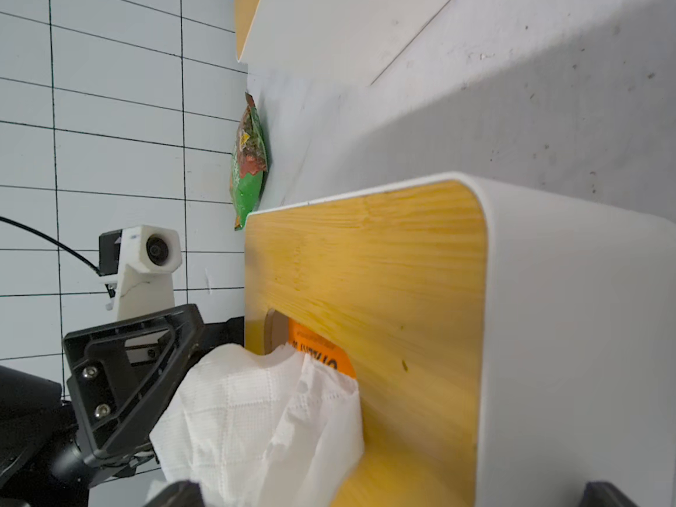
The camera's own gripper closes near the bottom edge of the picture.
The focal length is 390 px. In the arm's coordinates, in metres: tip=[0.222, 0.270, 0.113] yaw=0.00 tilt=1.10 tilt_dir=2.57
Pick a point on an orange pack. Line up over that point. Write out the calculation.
Orange pack: pixel (322, 353)
Where the gripper would land: (408, 498)
Gap right in the image ≈ -0.054 m
Gap up in the image ≈ 0.028 m
Image right, in the arm's axes = (cos(yaw), sin(yaw)) = (cos(0.00), sin(0.00)) = (1.000, 0.000)
Image up, in the arm's axes = (-sin(yaw), cos(yaw)) = (0.000, 1.000)
Move = gap right · image right + gap up · image up = -0.054 · (1.000, 0.000) + 0.028 · (0.000, 1.000) = (-0.054, 0.028) m
New position = tip + move = (0.222, 0.270) + (-0.054, 0.028) = (0.168, 0.298) m
Distance to move = √((-0.054)² + 0.028²) = 0.061 m
Lined up to begin with (within 0.02 m)? 0.061 ≥ 0.02, so no
